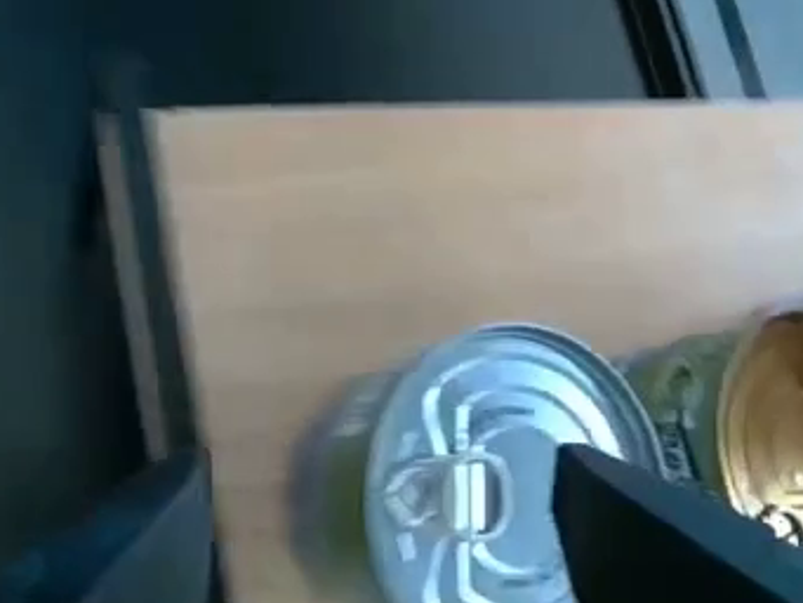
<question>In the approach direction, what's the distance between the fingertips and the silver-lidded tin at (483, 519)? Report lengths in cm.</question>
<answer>~8.7 centimetres</answer>
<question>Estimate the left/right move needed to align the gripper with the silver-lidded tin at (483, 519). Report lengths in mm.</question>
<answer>34 millimetres to the right</answer>
